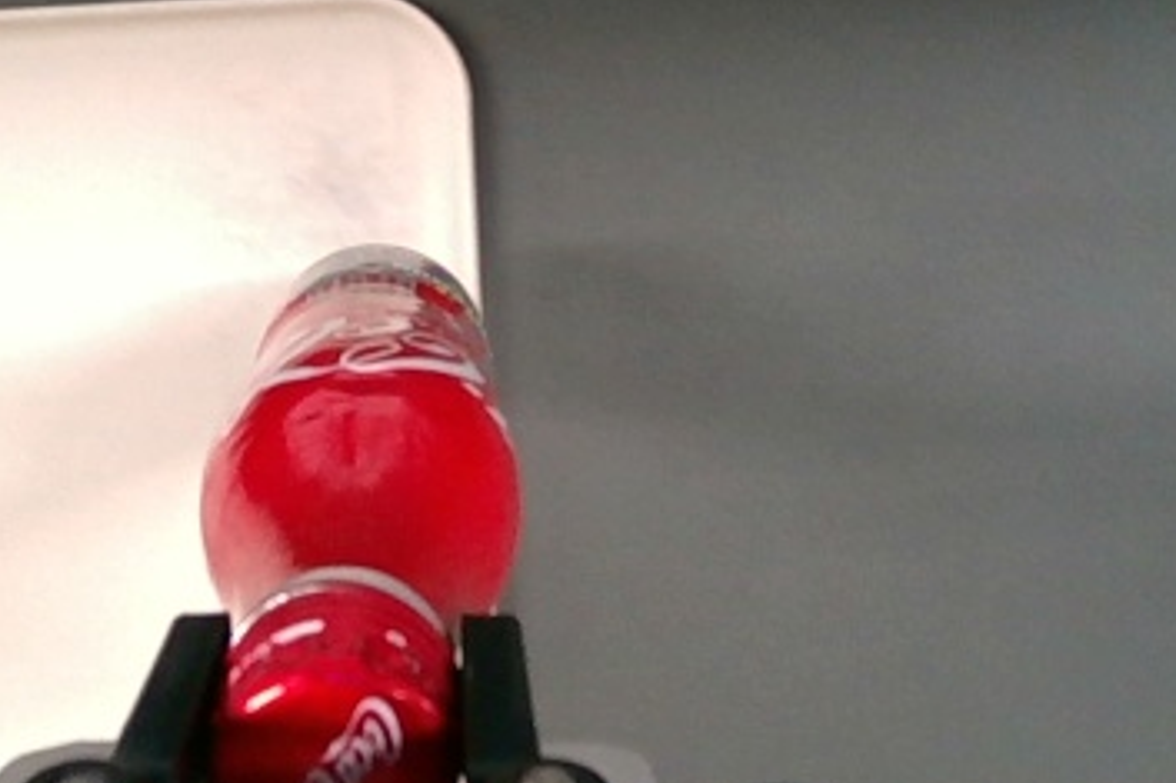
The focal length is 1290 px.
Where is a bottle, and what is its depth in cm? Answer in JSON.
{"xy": [361, 488], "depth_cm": 17.3}
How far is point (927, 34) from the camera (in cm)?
39.9
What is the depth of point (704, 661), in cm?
42.4
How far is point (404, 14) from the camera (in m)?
0.39
